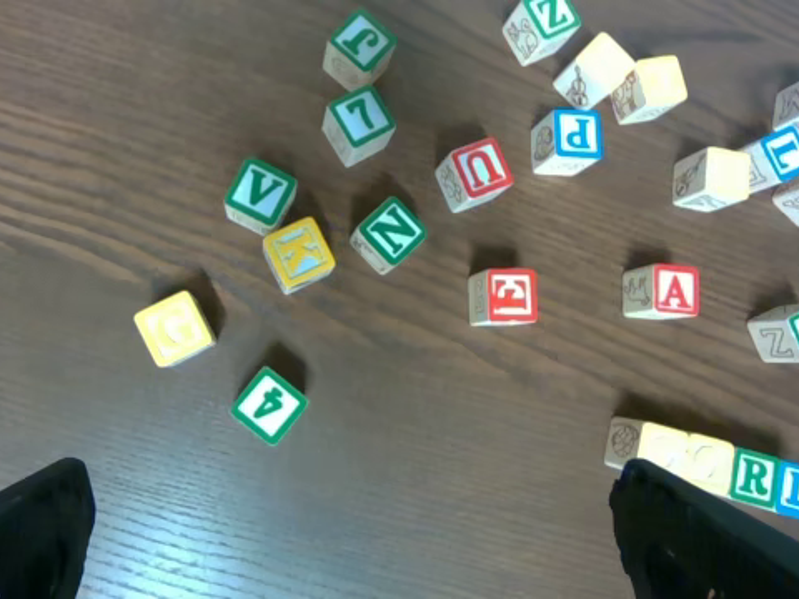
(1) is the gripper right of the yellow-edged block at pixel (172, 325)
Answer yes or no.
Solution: yes
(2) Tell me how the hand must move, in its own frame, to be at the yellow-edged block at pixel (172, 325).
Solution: 8.9 centimeters to the left, 6.0 centimeters down and 17.0 centimeters forward
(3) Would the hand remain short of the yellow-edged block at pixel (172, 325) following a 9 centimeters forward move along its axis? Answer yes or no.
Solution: yes
